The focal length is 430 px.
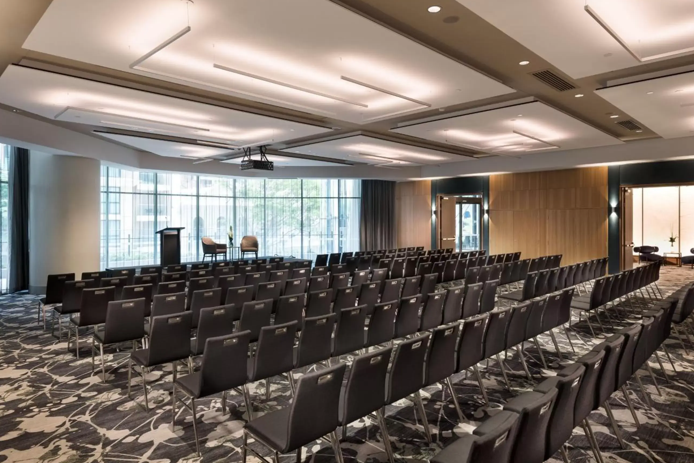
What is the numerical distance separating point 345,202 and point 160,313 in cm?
1411

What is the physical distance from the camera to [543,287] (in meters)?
7.58

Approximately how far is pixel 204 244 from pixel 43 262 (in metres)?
4.78

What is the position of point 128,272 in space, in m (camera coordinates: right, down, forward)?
(-4.15, 0.78, 8.37)

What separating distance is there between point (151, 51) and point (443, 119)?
5.69m

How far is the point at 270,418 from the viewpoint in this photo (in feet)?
9.49

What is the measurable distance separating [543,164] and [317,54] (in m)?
10.9

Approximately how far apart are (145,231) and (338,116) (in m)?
10.2

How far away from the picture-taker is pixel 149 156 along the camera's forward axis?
14.0m

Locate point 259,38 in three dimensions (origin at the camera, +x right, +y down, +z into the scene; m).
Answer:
(-1.00, -2.21, 4.90)

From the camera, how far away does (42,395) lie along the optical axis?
15.1 ft

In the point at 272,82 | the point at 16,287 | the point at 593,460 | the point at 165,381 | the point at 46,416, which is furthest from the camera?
the point at 16,287

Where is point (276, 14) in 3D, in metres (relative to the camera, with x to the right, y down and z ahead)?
(-0.71, -2.20, 4.31)

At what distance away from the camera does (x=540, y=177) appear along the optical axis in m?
14.8

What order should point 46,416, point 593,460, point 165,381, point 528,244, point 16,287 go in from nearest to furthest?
point 593,460
point 46,416
point 165,381
point 16,287
point 528,244

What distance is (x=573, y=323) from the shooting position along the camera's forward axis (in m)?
7.31

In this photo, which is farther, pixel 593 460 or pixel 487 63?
pixel 487 63

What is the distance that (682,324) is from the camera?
6903mm

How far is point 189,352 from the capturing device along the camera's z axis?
171 inches

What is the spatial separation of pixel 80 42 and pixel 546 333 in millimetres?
7508

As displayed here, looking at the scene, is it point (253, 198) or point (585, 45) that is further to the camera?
point (253, 198)

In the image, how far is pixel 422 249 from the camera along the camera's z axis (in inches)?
562

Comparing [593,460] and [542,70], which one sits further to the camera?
[542,70]
